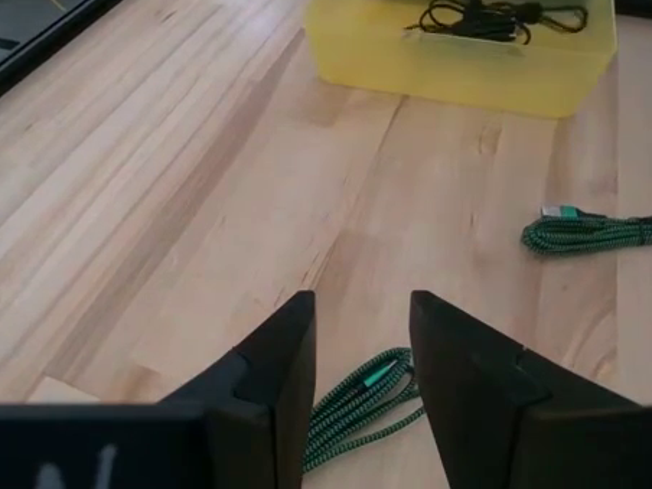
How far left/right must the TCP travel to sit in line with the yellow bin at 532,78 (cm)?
right: 16.0 centimetres

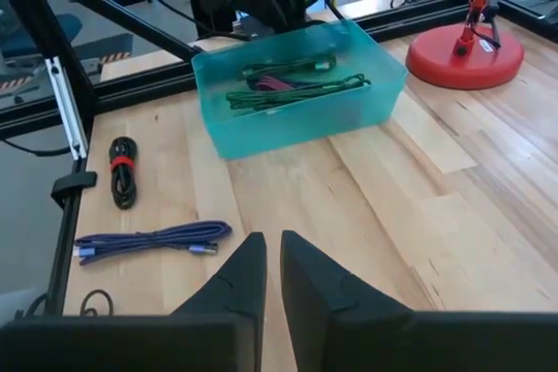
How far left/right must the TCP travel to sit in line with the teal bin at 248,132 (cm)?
left: 0.4 centimetres

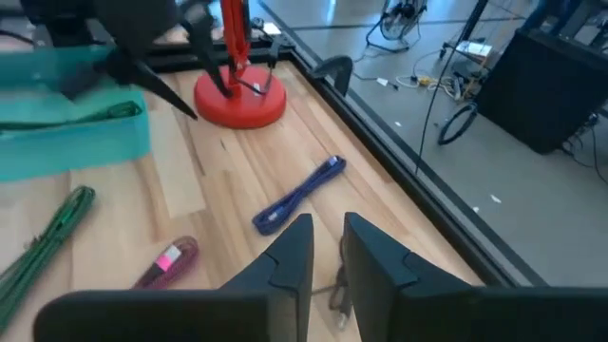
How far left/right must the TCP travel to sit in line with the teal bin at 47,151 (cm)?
left: 29.1 centimetres

